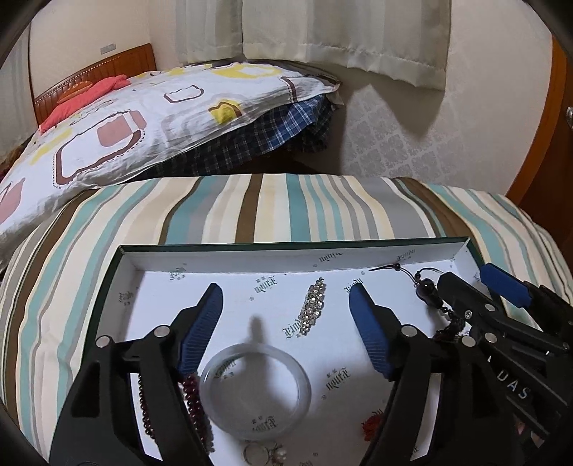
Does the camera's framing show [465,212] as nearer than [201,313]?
No

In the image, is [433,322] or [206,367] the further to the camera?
[433,322]

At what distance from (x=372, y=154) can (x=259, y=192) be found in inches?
27.01

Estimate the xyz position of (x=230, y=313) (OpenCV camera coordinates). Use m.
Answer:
(-0.042, 0.061, 0.153)

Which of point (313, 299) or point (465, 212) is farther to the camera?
point (465, 212)

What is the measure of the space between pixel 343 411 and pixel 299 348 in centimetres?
5.6

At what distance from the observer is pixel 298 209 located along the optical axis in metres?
0.22

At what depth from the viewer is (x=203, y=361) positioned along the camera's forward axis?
0.416 ft

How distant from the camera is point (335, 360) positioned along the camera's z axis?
0.432ft

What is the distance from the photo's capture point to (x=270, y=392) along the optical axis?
116mm

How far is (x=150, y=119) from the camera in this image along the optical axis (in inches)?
16.32

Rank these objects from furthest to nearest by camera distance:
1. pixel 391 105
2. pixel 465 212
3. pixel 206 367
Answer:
pixel 391 105 → pixel 465 212 → pixel 206 367

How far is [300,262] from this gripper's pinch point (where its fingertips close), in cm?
4.2

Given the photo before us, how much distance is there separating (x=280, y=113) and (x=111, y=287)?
62.3 cm

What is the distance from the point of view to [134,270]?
0.540 ft

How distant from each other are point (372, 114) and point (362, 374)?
0.80 m

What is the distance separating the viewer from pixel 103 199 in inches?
10.04

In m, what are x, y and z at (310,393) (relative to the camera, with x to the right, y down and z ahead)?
(0.015, 0.106, 0.115)

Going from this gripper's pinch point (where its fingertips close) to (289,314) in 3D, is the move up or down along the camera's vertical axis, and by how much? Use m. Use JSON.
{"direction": "down", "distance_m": 0.026}

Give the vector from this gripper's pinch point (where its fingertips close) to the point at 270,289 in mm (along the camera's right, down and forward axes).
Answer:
(-12, 11, 37)

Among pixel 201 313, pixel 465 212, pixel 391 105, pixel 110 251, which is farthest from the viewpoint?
pixel 391 105

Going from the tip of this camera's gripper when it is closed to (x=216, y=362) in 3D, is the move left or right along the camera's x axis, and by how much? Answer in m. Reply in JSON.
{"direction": "left", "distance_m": 0.048}

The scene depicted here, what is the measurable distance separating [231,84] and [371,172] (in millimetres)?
622

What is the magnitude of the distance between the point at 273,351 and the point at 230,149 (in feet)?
1.80

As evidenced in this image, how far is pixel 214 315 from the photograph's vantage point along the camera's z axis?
3.85 inches

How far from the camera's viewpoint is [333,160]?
93.7 cm

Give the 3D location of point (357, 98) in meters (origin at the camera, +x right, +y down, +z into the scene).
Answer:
(0.258, -0.483, 0.671)
